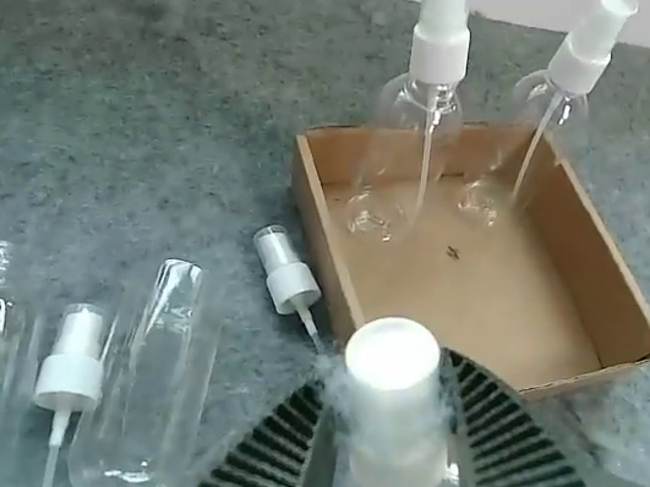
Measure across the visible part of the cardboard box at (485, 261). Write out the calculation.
Actual span: about 15.5 cm
Edges: (315, 263), (621, 260)
Span in pixels = sqrt((621 - 315)^2 + (263 - 260)^2) = 306 px
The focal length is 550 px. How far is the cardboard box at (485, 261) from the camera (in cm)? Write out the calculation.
Distance = focal length * actual span / span in pixels = 550 * 15.5 / 306 = 27.9 cm
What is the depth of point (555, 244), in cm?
31.2
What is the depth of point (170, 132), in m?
0.287
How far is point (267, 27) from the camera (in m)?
0.340
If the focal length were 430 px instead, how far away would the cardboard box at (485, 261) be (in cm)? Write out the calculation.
Distance = focal length * actual span / span in pixels = 430 * 15.5 / 306 = 21.8 cm
